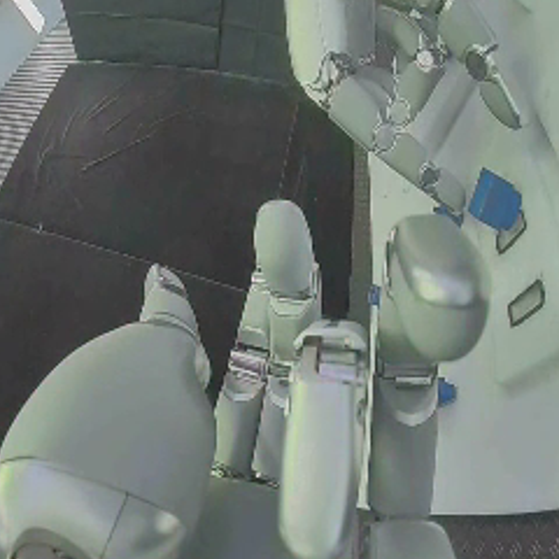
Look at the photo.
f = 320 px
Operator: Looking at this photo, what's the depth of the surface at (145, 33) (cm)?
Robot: I'd say 109.0 cm.
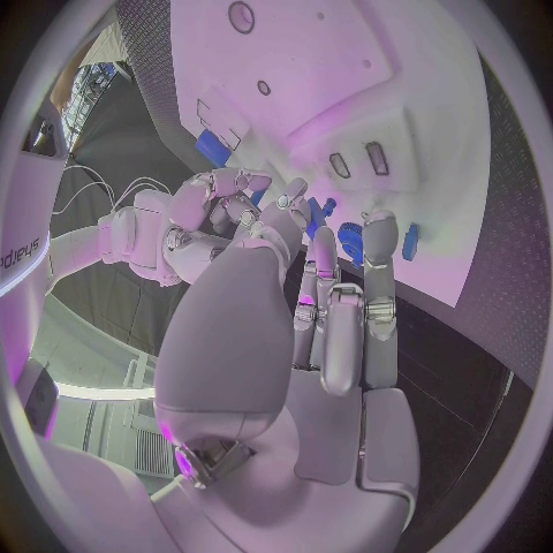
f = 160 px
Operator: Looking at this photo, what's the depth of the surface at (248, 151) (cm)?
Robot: I'd say 20.8 cm.
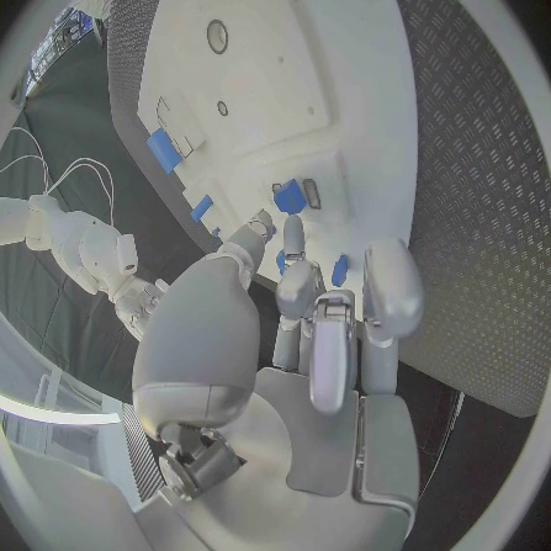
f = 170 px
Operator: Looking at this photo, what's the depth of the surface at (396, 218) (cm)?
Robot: I'd say 10.4 cm.
